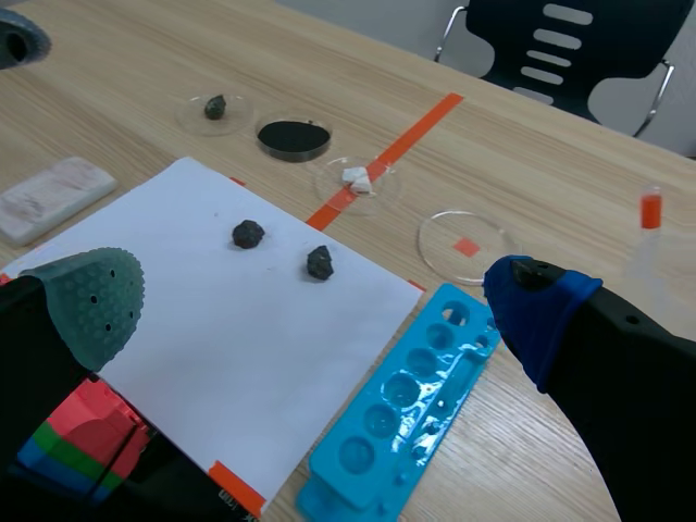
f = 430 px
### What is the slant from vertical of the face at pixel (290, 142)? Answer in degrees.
approximately 87°

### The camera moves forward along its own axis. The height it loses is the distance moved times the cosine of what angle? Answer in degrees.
approximately 38°

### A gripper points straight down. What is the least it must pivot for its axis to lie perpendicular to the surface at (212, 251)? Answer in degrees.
approximately 1°

